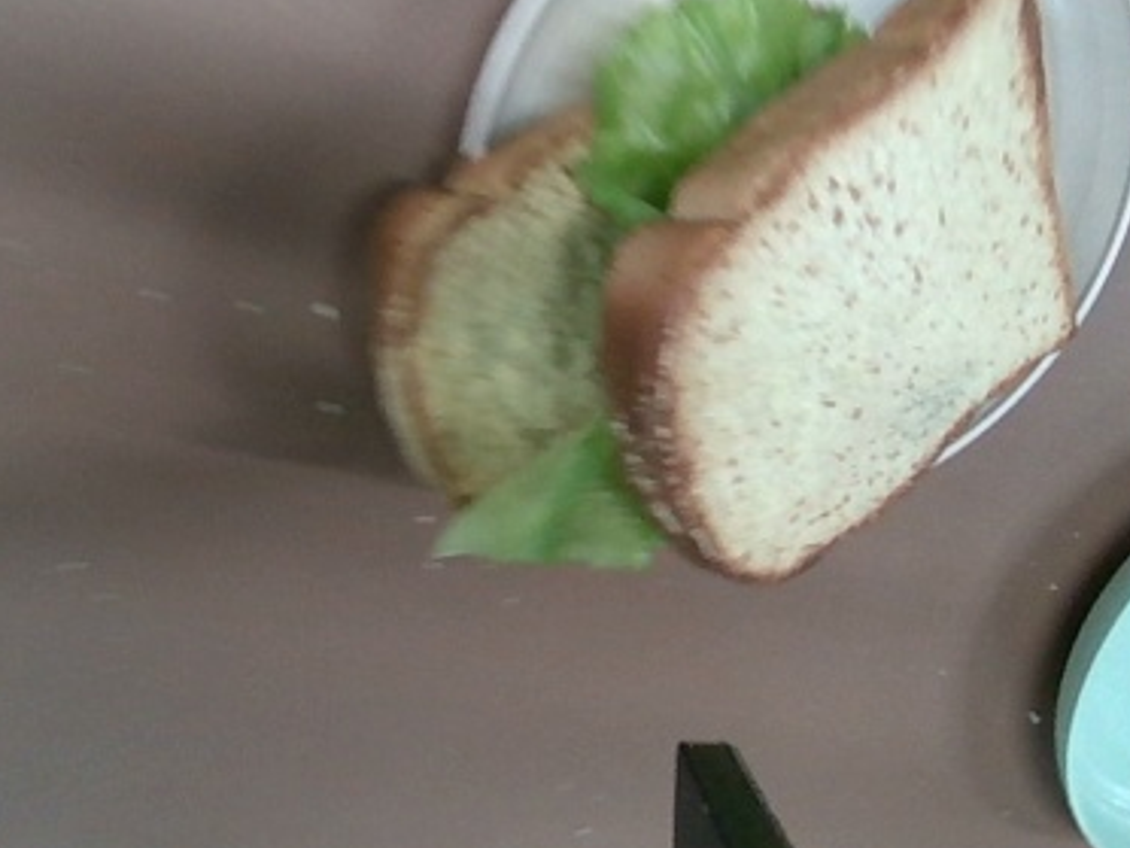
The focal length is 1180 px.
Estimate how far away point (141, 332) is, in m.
0.317
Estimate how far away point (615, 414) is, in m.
0.268
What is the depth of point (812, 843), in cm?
44.5
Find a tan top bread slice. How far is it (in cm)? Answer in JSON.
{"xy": [855, 278], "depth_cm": 25.5}
